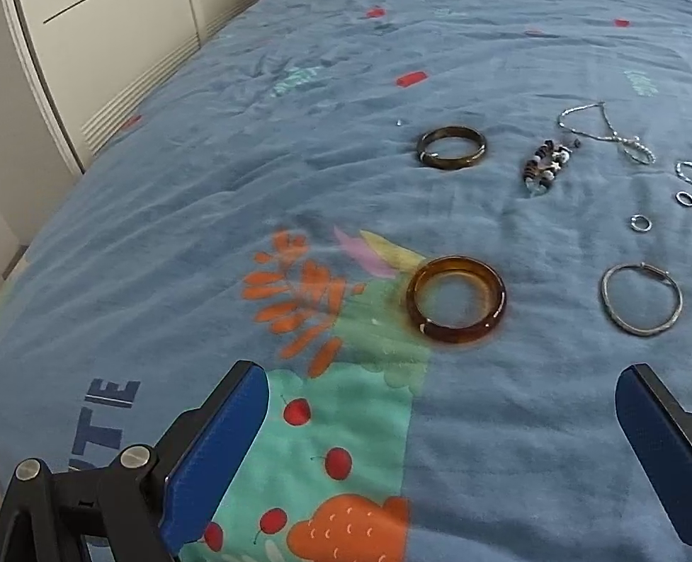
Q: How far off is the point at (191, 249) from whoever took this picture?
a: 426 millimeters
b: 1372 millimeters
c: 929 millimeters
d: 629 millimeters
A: a: 426 millimeters
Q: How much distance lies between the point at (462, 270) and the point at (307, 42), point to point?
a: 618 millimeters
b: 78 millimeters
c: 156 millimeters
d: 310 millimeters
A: a: 618 millimeters
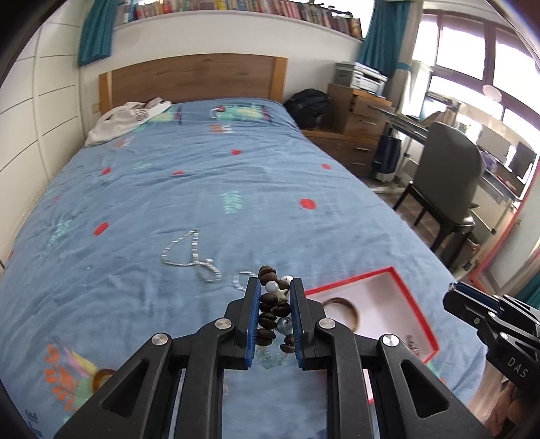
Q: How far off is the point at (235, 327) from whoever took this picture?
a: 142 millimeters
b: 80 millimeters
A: b: 80 millimeters
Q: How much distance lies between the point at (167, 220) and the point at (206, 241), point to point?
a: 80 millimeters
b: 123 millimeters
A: b: 123 millimeters
